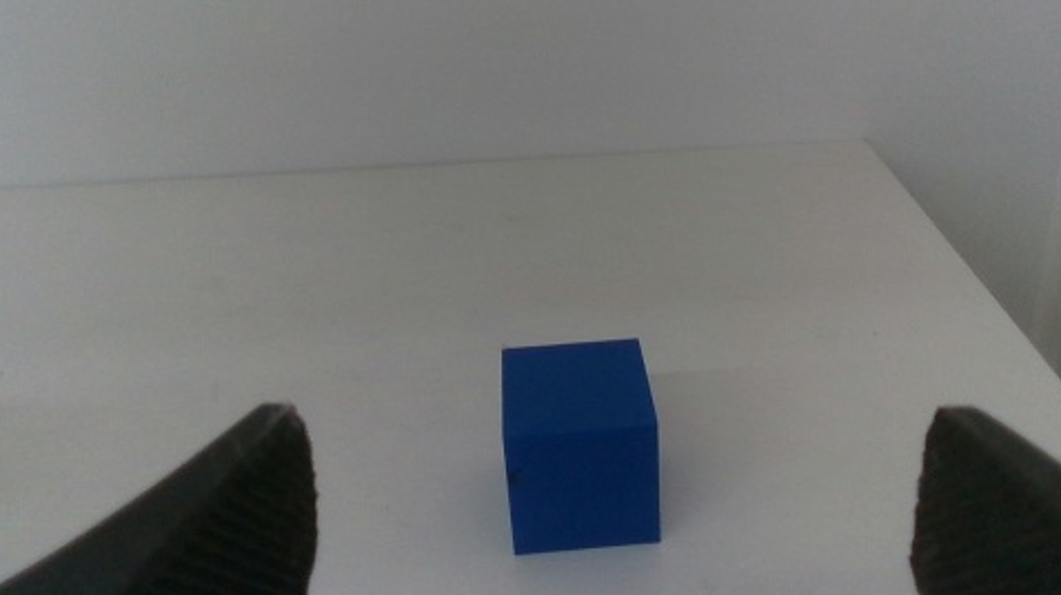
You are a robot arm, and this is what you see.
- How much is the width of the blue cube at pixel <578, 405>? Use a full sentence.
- The estimated width of the blue cube at pixel <578, 405> is 4.7 cm.
